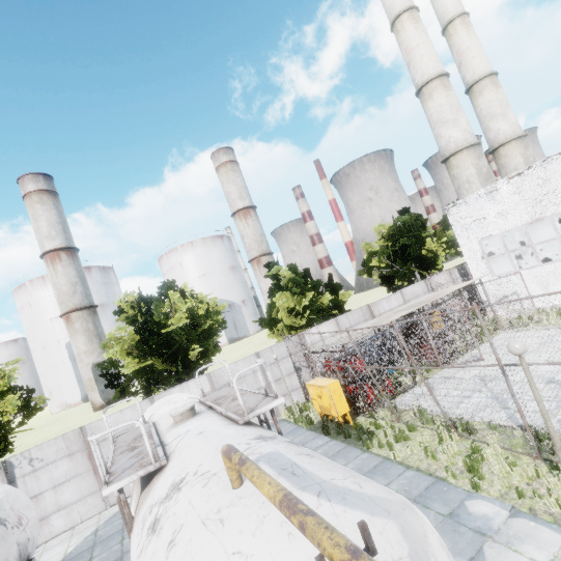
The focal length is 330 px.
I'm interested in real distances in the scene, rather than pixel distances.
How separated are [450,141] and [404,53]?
861 cm

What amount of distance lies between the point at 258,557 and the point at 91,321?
62.2 m

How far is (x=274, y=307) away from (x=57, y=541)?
51.3 feet

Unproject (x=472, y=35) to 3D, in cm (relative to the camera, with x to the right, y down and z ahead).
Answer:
(1717, -2189, 3047)

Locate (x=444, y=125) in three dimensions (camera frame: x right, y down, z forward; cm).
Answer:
(1303, -1227, 2694)

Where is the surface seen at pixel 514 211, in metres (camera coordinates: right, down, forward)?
(13.11, -3.85, 18.92)

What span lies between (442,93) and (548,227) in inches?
532

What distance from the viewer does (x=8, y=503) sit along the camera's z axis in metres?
8.61

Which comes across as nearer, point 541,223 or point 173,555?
point 173,555

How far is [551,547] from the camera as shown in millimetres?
5919

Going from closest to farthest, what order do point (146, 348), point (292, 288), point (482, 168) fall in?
point (146, 348), point (292, 288), point (482, 168)

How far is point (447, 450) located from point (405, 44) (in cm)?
3100

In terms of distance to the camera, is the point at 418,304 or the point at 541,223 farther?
the point at 541,223

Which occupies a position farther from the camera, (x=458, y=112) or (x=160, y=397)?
(x=458, y=112)

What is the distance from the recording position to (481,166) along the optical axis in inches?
1029

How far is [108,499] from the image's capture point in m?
14.4

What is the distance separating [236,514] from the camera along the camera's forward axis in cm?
295

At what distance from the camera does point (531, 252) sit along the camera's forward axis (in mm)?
25091

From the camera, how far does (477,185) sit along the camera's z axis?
26162mm

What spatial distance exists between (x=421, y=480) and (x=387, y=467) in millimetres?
1299

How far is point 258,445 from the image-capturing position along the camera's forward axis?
4.49 metres

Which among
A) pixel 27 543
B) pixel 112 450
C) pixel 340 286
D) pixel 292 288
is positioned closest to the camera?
pixel 112 450

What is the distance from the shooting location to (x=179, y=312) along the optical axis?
18.9 metres
